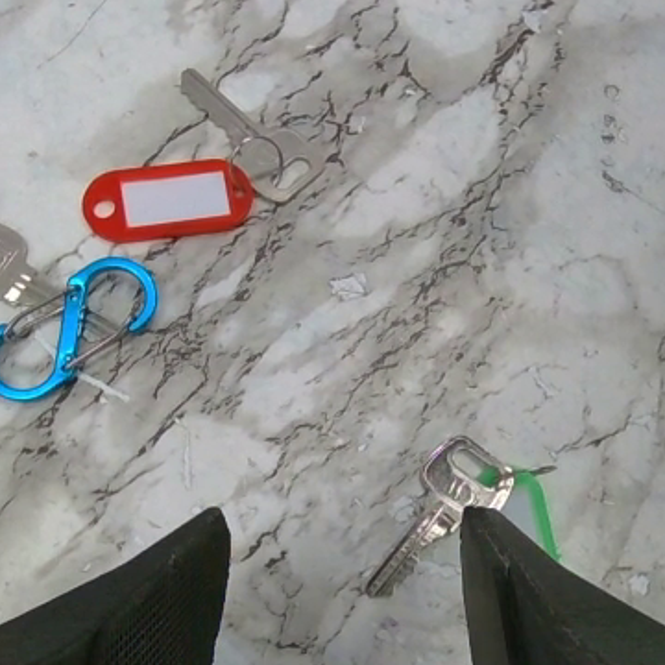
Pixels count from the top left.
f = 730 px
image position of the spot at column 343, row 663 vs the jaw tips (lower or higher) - lower
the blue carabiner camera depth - 0.196 m
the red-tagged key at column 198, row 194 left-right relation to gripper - left
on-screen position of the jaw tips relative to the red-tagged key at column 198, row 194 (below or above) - below
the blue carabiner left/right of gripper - left
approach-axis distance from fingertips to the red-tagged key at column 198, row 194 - 0.109 m
